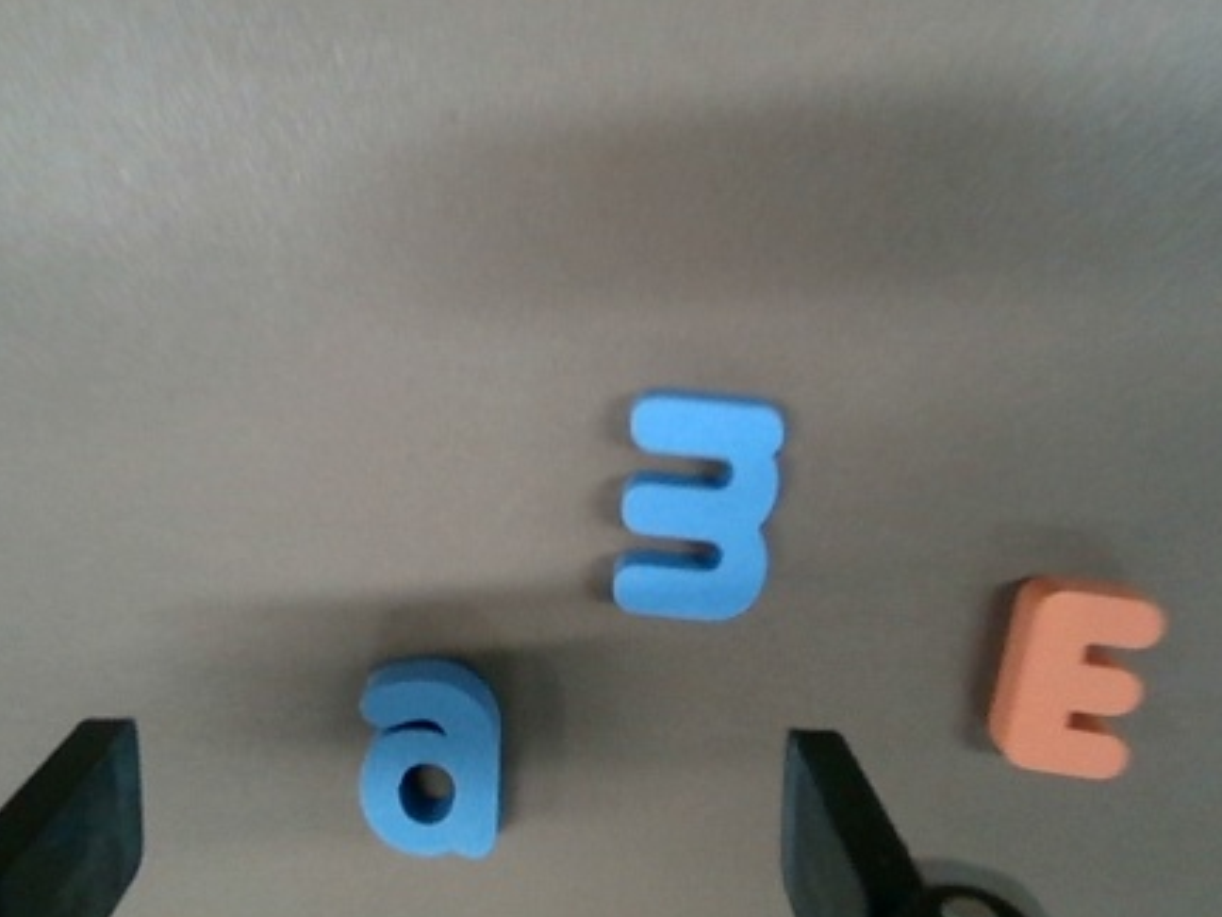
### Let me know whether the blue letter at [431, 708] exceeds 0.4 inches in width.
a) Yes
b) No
a

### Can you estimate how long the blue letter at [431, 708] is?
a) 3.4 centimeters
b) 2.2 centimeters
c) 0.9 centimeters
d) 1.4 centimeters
a

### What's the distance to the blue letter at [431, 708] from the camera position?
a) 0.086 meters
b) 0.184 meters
b

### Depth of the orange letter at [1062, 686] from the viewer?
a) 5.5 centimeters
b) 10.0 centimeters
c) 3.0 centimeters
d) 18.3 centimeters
d

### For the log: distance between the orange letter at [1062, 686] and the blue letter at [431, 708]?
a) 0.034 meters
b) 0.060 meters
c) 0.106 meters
c

